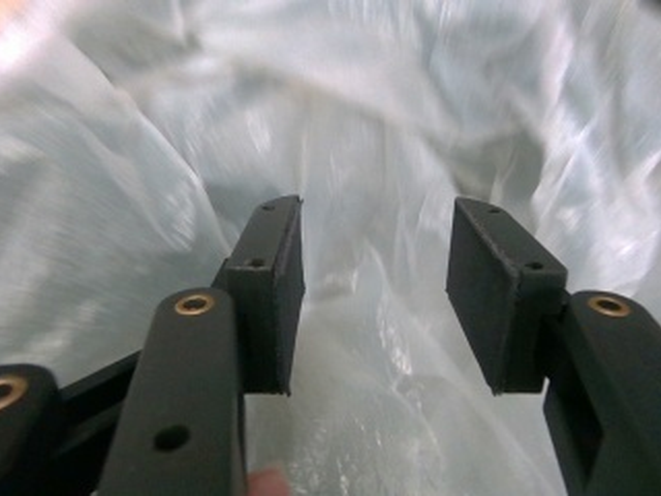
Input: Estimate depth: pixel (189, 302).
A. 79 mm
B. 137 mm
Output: A
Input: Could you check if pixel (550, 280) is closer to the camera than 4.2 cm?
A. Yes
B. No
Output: B
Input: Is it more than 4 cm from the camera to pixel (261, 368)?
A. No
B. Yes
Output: B
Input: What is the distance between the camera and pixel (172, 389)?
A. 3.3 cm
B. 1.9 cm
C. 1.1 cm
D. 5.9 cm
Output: D
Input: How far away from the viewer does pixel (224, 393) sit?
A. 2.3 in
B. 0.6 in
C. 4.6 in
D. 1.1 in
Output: A
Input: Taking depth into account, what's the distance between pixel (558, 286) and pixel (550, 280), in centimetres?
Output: 0.2 cm
